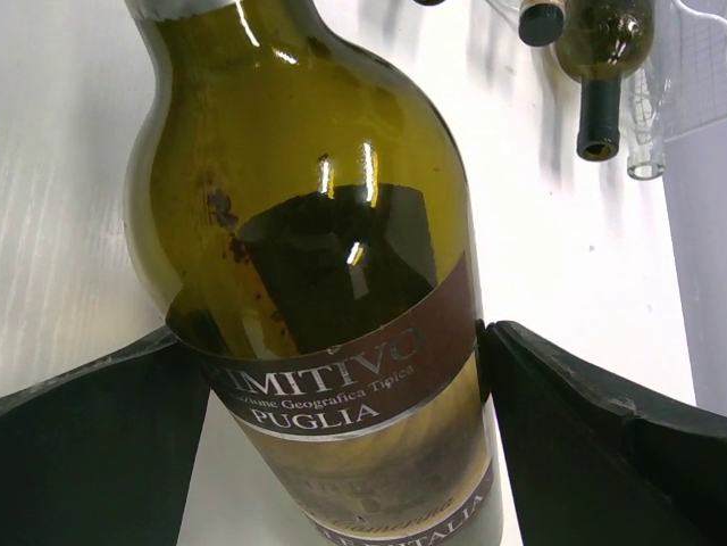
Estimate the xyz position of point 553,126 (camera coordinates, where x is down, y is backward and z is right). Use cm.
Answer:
(-12.6, -42.2, 16.4)

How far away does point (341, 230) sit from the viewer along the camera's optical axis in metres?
0.087

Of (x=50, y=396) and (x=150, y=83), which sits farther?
(x=150, y=83)

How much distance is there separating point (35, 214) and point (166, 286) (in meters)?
0.121

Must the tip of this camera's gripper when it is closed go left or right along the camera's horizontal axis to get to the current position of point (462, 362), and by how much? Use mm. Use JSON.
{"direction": "right", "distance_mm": 27}

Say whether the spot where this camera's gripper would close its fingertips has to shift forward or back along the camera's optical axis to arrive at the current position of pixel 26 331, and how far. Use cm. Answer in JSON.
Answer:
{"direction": "forward", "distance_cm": 2.3}

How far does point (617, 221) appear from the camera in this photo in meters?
0.459

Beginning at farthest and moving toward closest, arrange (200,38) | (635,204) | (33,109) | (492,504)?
(635,204) > (33,109) > (492,504) > (200,38)

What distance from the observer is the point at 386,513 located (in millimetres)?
128

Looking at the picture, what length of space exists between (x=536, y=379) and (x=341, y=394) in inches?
1.78

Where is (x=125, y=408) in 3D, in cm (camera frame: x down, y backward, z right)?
(2.4, -8.6, -4.2)

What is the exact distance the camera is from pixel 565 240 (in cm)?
39.9

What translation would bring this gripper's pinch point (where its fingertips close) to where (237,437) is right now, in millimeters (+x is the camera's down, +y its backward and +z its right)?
(53, -62, -50)

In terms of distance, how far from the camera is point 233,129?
0.086 metres

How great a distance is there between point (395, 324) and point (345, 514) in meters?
0.064

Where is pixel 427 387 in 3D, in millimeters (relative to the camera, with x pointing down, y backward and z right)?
(25, -107, 14)

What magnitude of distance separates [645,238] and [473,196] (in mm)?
258

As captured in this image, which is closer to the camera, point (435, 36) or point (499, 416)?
point (499, 416)

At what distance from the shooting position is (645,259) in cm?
48.2

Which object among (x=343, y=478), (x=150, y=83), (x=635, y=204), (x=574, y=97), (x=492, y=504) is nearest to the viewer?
(x=343, y=478)

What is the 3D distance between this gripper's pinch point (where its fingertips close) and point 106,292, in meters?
0.106

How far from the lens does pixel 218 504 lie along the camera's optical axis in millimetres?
201

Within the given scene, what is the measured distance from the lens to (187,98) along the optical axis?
8.7cm

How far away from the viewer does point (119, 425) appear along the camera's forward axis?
84 mm

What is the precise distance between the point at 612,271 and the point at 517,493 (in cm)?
36.9

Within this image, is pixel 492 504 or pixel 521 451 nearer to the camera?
pixel 521 451
